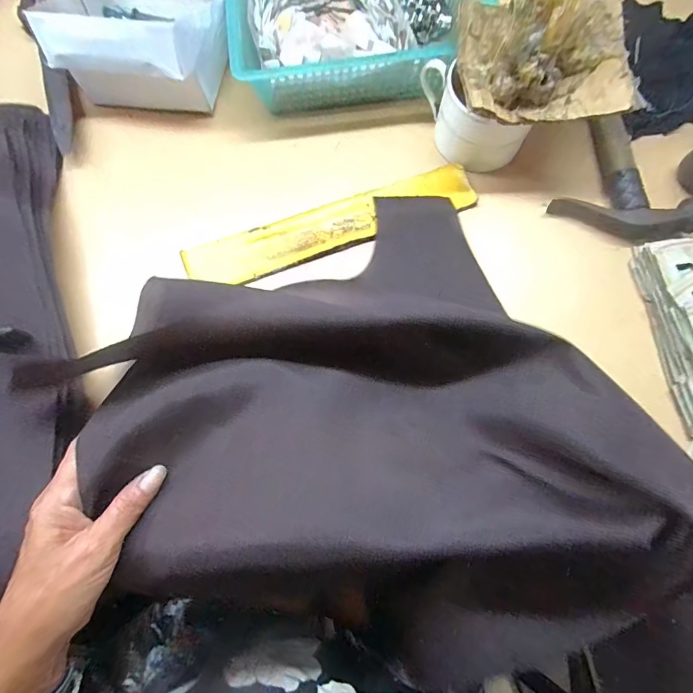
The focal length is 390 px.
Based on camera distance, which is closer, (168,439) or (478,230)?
(168,439)

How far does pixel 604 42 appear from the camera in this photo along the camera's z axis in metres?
0.319

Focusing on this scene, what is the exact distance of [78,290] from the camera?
35.6 centimetres

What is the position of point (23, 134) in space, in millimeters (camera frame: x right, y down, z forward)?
(-299, -197, 360)

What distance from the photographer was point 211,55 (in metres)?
0.369

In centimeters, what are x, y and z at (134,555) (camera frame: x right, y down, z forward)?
(-13.2, 13.1, 24.2)

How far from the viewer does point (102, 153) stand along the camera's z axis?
36.9 cm

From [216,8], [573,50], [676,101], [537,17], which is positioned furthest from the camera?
[676,101]

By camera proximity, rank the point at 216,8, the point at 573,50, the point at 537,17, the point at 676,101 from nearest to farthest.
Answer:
the point at 537,17, the point at 573,50, the point at 216,8, the point at 676,101

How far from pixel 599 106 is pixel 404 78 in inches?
6.73

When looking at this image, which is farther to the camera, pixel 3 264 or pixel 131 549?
pixel 3 264

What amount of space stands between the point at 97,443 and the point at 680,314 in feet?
1.482

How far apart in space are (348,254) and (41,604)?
0.312 metres

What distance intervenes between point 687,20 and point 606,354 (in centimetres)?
40.7

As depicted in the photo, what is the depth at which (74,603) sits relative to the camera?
0.219m

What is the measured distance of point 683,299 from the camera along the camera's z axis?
0.324 metres

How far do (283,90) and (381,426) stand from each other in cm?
31.4

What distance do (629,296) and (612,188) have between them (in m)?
0.106

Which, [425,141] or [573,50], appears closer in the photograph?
[573,50]

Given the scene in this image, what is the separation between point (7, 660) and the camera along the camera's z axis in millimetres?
208

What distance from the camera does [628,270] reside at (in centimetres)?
35.6

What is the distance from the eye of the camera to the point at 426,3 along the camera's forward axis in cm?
41.2

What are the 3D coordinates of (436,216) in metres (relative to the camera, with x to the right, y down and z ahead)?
(0.084, -0.121, 0.363)
